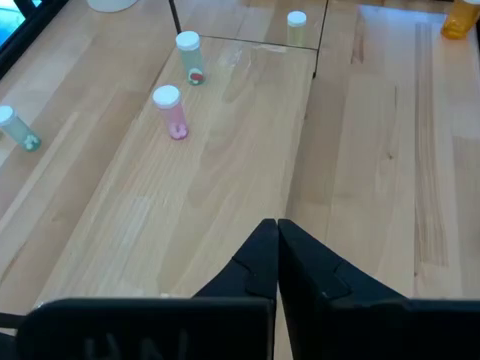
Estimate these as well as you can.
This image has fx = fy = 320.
The left/right displacement of the small bottle at pixel (3, 116) relative to the tool tip is 298mm to the left.
Horizontally, the pink-bodied bottle at pixel (167, 96) is offset from the gripper to the left.
The small bottle at pixel (3, 116) lies ahead of the gripper tips, along the gripper axis, by 288mm.
Looking down the gripper's axis, the fingertips are behind the pink-bodied bottle at pixel (167, 96) by 239mm.
